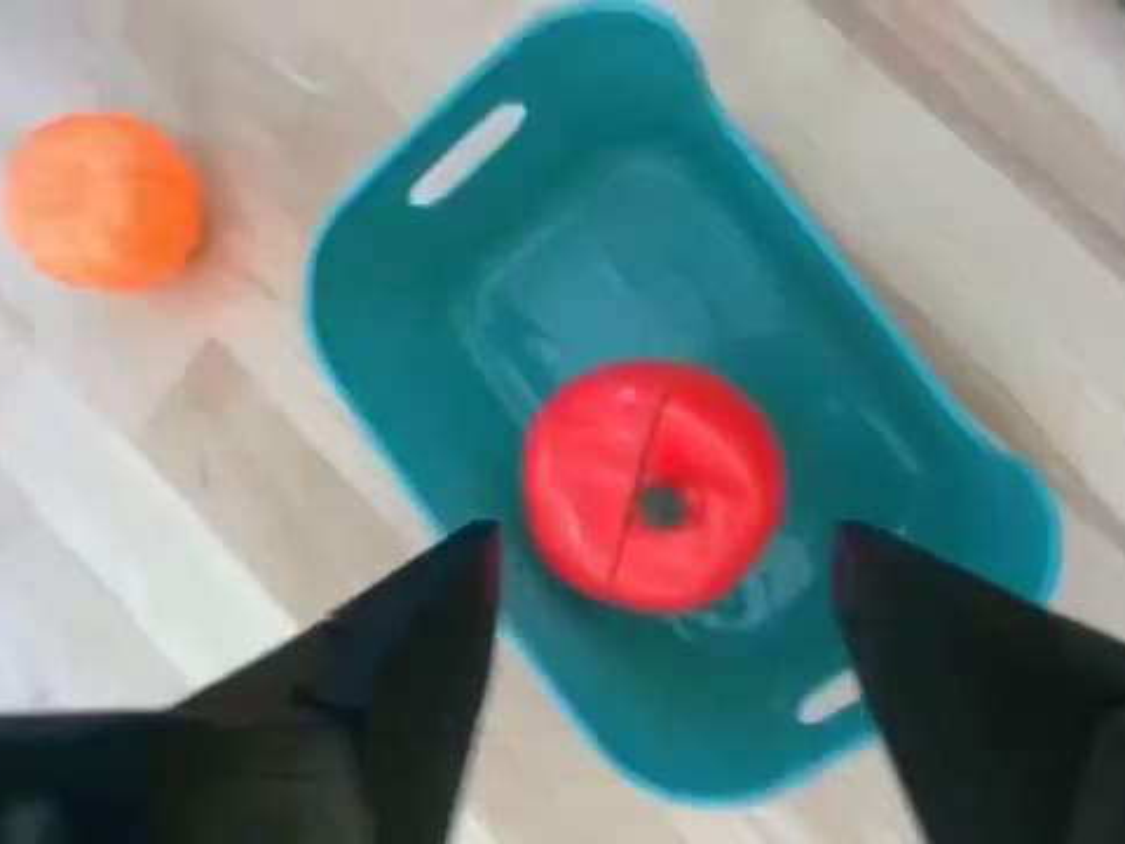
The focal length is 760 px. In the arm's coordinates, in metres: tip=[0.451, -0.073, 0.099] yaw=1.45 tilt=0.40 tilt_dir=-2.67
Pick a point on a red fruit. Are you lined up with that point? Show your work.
Red fruit: pixel (652, 484)
Spot straight below the gripper: (705, 522)
Error right in the image ≈ -0.010 m
Error up in the image ≈ 0.008 m
Image right, in the arm's axes = (cos(yaw), sin(yaw)) = (cos(1.45), sin(1.45)) = (0.121, 0.993)
Image up, in the arm's axes = (-sin(yaw), cos(yaw)) = (-0.993, 0.121)
Move = error right × image right + error up × image up = -0.010 × (0.121, 0.993) + 0.008 × (-0.993, 0.121) = (-0.009, -0.009) m
New position = tip + move = (0.451, -0.073) + (-0.009, -0.009) = (0.442, -0.082) m
Distance to move = √((-0.009)² + (-0.009)²) = 0.013 m
Lined up (within 0.02 m)? 0.013 < 0.02, so yes
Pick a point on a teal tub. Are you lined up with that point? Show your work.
Teal tub: pixel (877, 446)
Spot straight below the gripper: (705, 522)
Error right in the image ≈ 0.039 m
Error up in the image ≈ 0.014 m
Image right, in the arm's axes = (cos(yaw), sin(yaw)) = (cos(1.45), sin(1.45)) = (0.121, 0.993)
Image up, in the arm's axes = (-sin(yaw), cos(yaw)) = (-0.993, 0.121)
Move = error right × image right + error up × image up = 0.039 × (0.121, 0.993) + 0.014 × (-0.993, 0.121) = (-0.009, 0.040) m
New position = tip + move = (0.451, -0.073) + (-0.009, 0.040) = (0.442, -0.033) m
Distance to move = √((-0.009)² + 0.040²) = 0.041 m
Lined up (within 0.02 m)? 0.041 ≥ 0.02, so no
